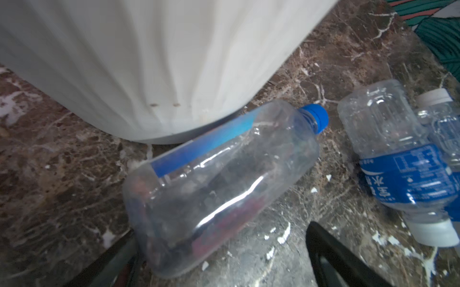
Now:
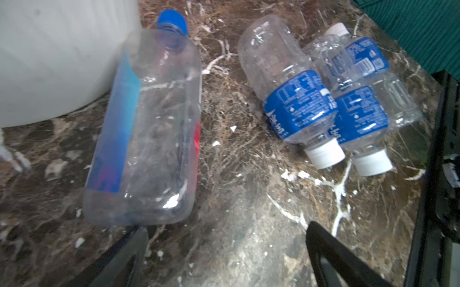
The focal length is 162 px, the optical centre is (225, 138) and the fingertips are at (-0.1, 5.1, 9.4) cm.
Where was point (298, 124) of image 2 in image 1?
[414, 196]
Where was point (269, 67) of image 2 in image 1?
[386, 131]
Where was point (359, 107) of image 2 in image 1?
out of view
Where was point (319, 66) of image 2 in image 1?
[430, 136]
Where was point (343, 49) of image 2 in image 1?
[458, 123]
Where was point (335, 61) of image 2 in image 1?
[450, 135]
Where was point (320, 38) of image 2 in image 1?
[430, 106]
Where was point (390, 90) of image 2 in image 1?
out of view
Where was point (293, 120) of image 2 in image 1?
[408, 190]
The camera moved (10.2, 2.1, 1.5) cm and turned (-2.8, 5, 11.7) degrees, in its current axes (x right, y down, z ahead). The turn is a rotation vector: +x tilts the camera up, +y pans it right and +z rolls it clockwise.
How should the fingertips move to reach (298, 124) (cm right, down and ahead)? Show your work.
Match in image 1: (414, 196)
Lens distortion: small
Without the rotation = (414, 196) rotated by (2.8, -5, -11.7) degrees = (388, 148)
Shift in x = 388 - 298 = 90 px
Pixels from centre = 388 - 225 = 163 px
Depth = (focal length * move right - pixels from centre * move ahead) / shift = (162 * 10.2 - 163 * 1.5) / 90 = (1652.4 - 244.5) / 90 = 1407.9 / 90 = 15.6 cm
Right of the camera = (x - centre x) * depth / focal length = (298 - 225) * 15.6 / 162 = 7.0 cm
Down from the camera = (y - centre y) * depth / focal length = (124 - 138) * 15.6 / 162 = -1.3 cm
Offset = (right, down, depth) - fingertips = (7.0, -1.3, 15.6) - (-0.1, 5.1, 9.4) = (7.1, -6.4, 6.2) cm
Would closing now pinch that exact spot? no
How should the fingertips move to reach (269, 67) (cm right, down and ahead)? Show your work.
Match in image 1: (386, 131)
Lens distortion: small
Without the rotation = (386, 131) rotated by (2.8, -5, -11.7) degrees = (356, 95)
Shift in x = 356 - 269 = 87 px
Pixels from centre = 356 - 225 = 131 px
Depth = (focal length * move right - pixels from centre * move ahead) / shift = (162 * 10.2 - 131 * 1.5) / 87 = (1652.4 - 196.5) / 87 = 1455.9 / 87 = 16.7 cm
Right of the camera ~ 4.6 cm
Down from the camera ~ -6.8 cm
Offset = (right, down, depth) - fingertips = (4.6, -6.8, 16.7) - (-0.1, 5.1, 9.4) = (4.7, -11.9, 7.3) cm
Would closing now pinch that exact spot? no
